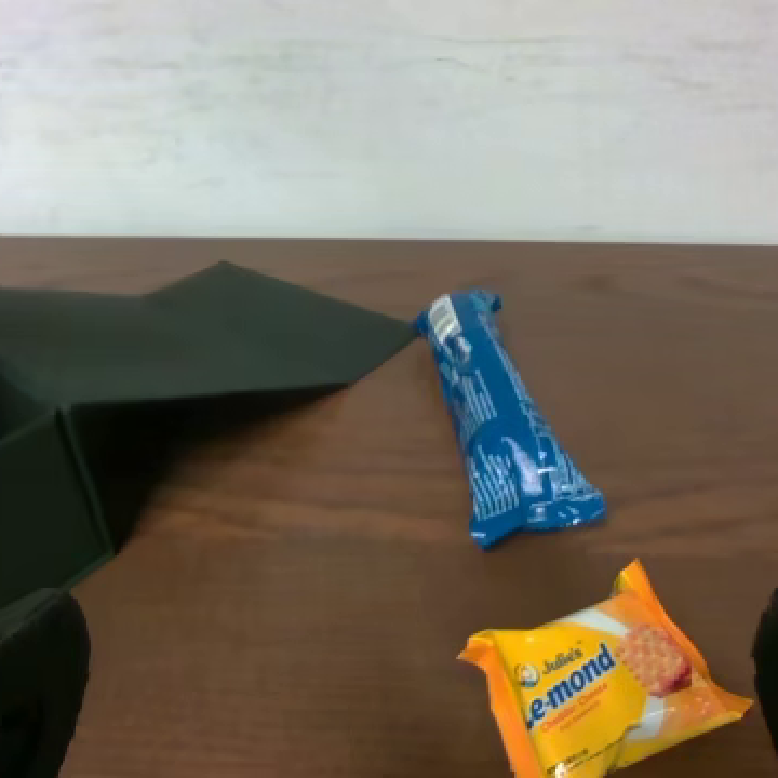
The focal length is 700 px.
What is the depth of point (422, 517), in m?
0.33
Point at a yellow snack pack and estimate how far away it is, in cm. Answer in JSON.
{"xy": [606, 692], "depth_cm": 23.1}
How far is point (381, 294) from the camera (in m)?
0.52
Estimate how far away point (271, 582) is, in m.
0.29
